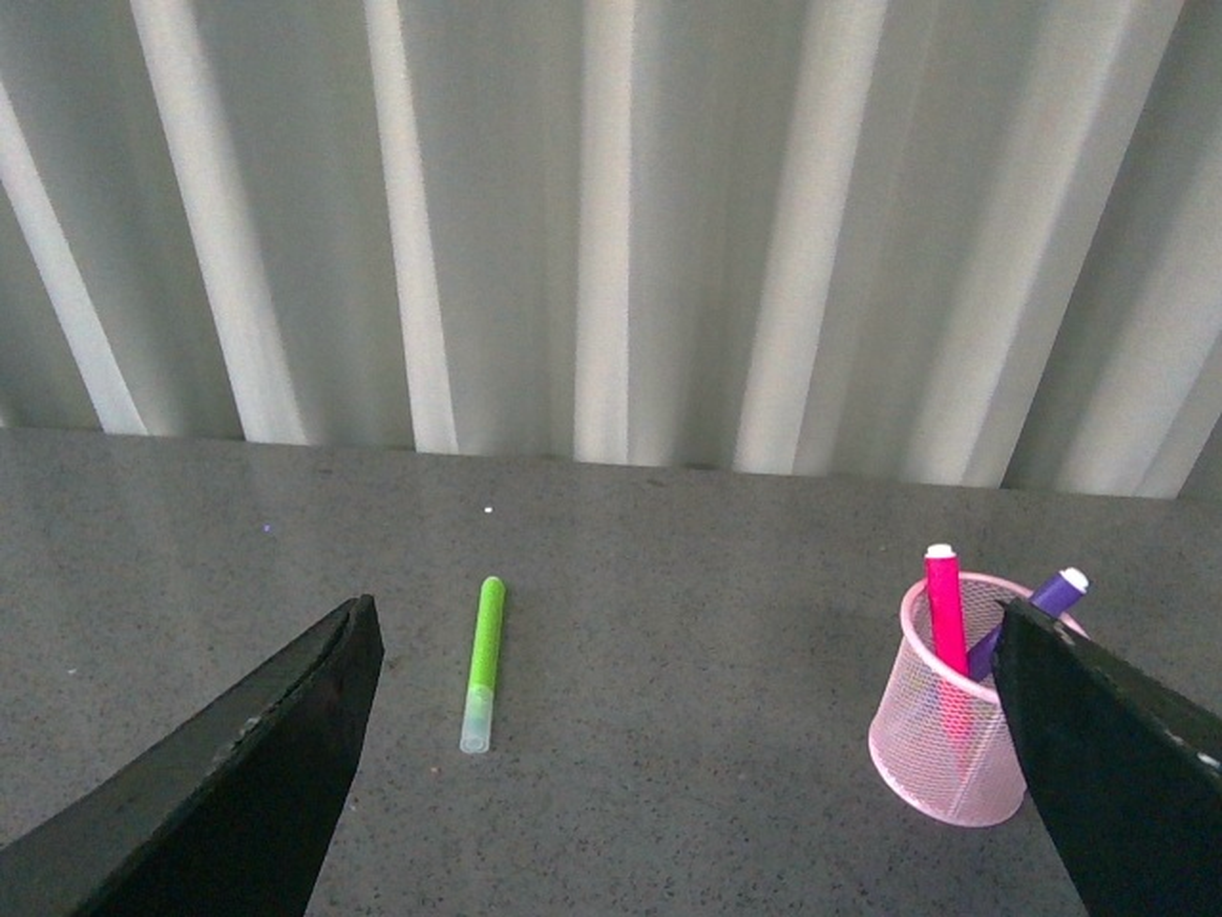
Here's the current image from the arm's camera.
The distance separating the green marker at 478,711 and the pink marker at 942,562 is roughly 25.6 cm.
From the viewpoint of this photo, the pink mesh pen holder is 36.5 cm away.
